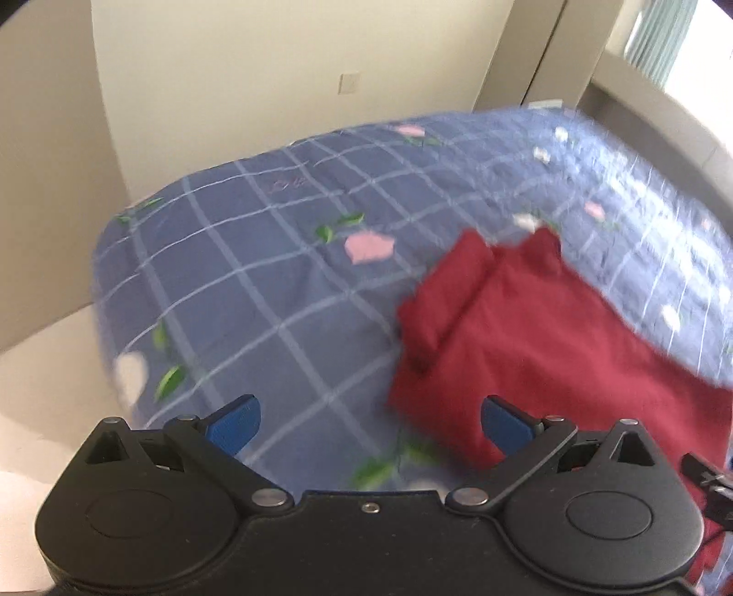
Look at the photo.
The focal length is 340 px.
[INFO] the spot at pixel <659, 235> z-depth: 53.6 centimeters
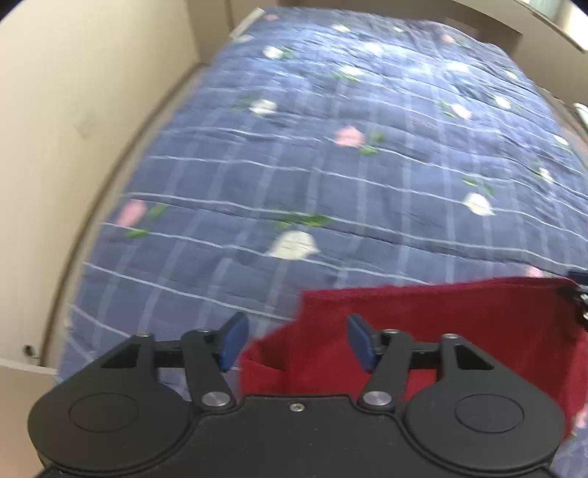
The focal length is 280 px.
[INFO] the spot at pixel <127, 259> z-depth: 31.5 centimeters
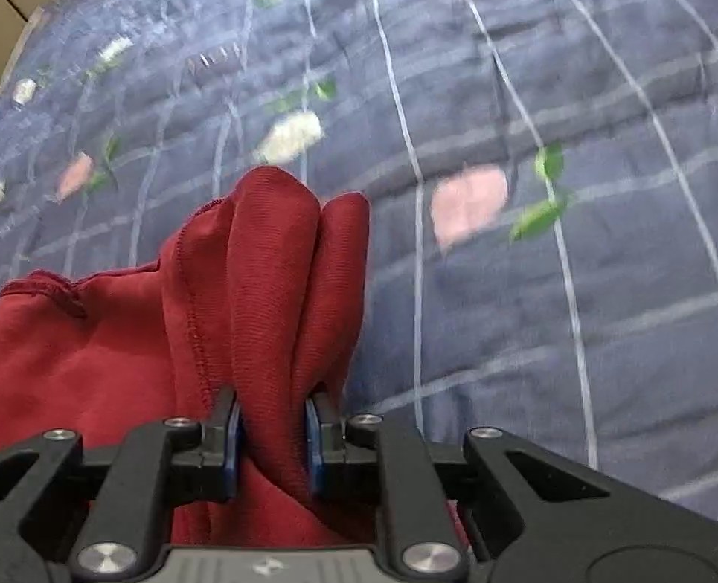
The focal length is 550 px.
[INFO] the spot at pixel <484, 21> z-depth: 33.6 centimeters
